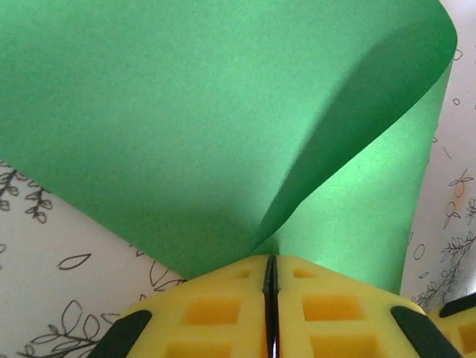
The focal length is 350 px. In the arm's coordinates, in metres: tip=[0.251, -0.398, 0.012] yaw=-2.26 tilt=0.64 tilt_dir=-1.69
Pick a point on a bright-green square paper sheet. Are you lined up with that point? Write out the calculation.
Bright-green square paper sheet: at (207, 87)
Where the gripper would land if lowered vertically: (268, 270)
Error right in the image ~ -0.017 m
Error up in the image ~ 0.048 m
Image right, in the arm's axes = (cos(yaw), sin(yaw)) = (cos(-2.26), sin(-2.26)) = (-0.636, -0.772)
Image up, in the arm's axes = (-sin(yaw), cos(yaw)) = (0.772, -0.636)
Move = error right * image right + error up * image up = -0.017 * (-0.636, -0.772) + 0.048 * (0.772, -0.636) = (0.048, -0.017) m
New position = tip + move = (0.251, -0.398) + (0.048, -0.017) = (0.299, -0.415) m
Distance to move = sqrt(0.048**2 + (-0.017)**2) = 0.051 m
Lined up (within 0.02 m)? 0.051 >= 0.02, so no
